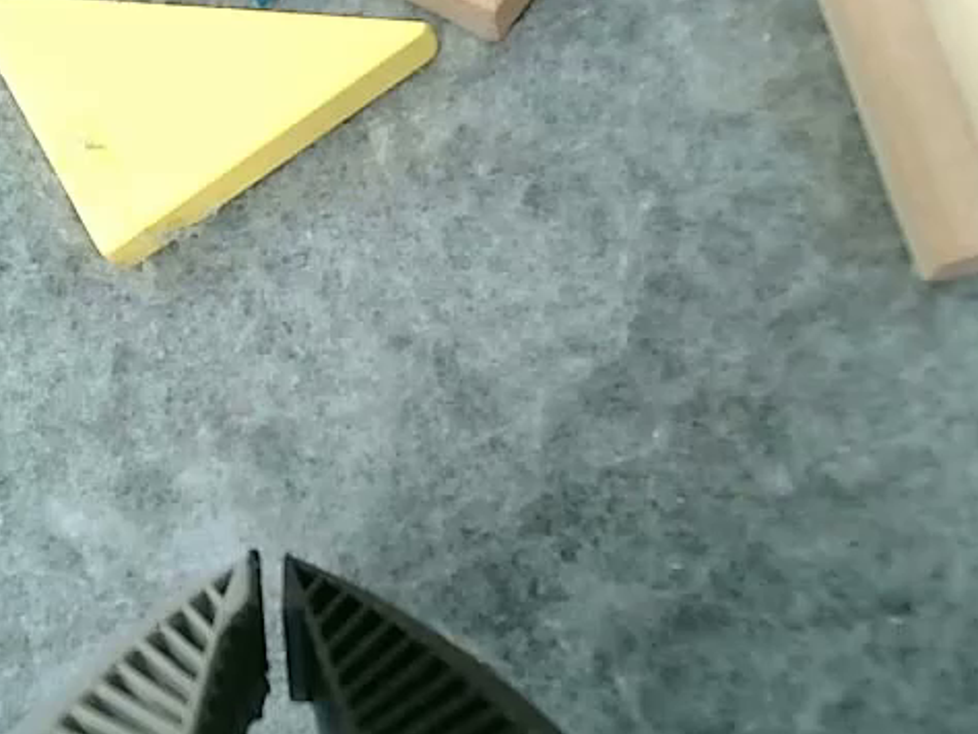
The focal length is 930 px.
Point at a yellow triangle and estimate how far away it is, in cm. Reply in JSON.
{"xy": [182, 99], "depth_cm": 15.7}
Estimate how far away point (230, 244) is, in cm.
15.7
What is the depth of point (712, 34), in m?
0.141
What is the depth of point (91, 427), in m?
0.158
